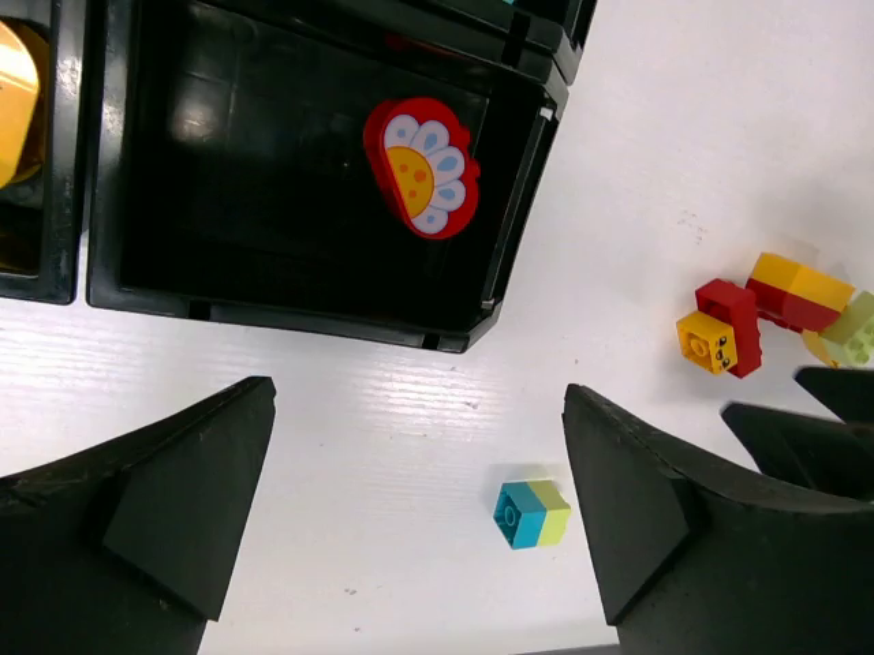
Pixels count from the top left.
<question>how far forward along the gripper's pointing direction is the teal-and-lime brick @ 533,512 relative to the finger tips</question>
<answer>About 2.1 in</answer>
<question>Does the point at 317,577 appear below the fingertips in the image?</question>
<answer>Yes</answer>
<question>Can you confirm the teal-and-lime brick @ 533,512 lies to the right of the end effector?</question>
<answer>Yes</answer>
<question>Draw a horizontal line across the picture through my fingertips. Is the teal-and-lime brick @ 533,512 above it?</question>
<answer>No</answer>
